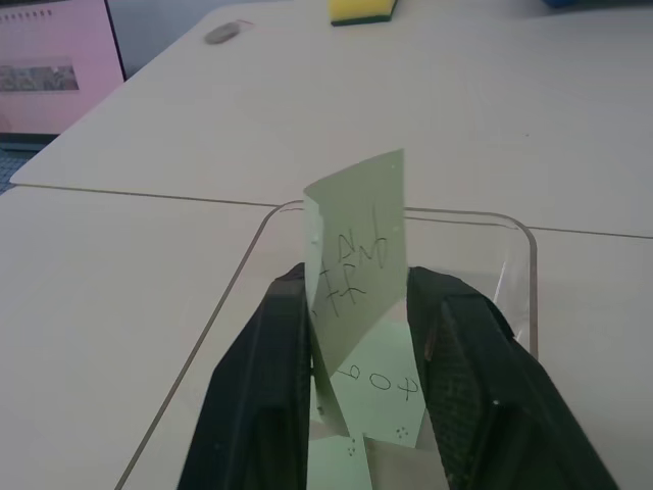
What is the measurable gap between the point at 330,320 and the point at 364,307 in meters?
0.02

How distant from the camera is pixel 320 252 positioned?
8.4cm

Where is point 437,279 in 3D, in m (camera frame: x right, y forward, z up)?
(0.025, 0.088, -0.007)

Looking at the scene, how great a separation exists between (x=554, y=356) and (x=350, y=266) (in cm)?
15.2

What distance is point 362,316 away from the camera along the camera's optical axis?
0.11m

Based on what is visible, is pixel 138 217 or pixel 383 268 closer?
pixel 383 268

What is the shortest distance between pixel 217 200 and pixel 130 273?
0.09 metres

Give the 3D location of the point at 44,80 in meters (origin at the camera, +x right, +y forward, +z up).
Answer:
(-0.562, 0.792, 0.340)

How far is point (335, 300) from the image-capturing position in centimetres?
9.2

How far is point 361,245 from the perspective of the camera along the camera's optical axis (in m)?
0.10

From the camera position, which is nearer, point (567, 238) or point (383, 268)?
point (383, 268)

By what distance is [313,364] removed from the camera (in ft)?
0.29

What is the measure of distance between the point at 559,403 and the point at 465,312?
2.0 centimetres

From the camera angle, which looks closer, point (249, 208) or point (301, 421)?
point (301, 421)

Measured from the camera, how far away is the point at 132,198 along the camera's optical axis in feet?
1.14

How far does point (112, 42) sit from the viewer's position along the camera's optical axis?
27.19 inches

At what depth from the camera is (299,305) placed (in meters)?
0.07

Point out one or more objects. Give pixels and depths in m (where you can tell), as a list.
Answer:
- green note (357, 245): 0.098 m
- clear box (509, 230)
